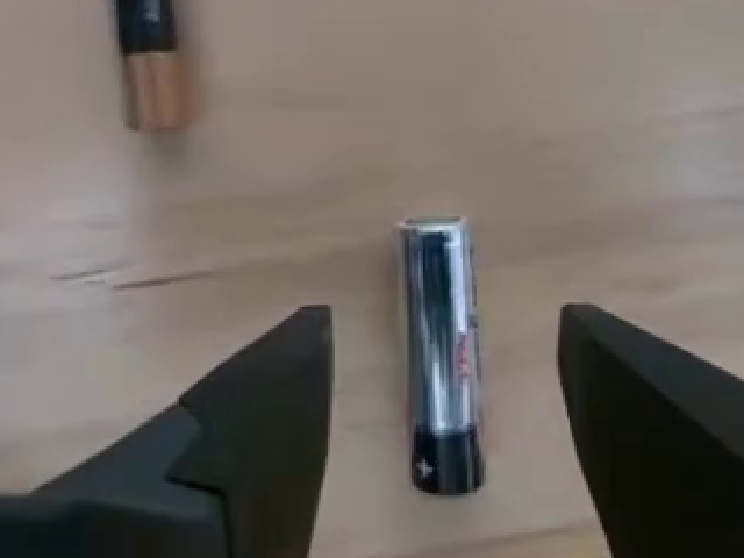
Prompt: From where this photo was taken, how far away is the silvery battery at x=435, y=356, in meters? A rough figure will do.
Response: Roughly 0.13 meters from the viewpoint.

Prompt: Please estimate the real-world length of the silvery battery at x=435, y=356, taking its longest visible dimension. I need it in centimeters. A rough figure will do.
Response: Roughly 5 centimeters at its longest.

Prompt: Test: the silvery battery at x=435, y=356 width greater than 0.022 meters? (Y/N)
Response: N

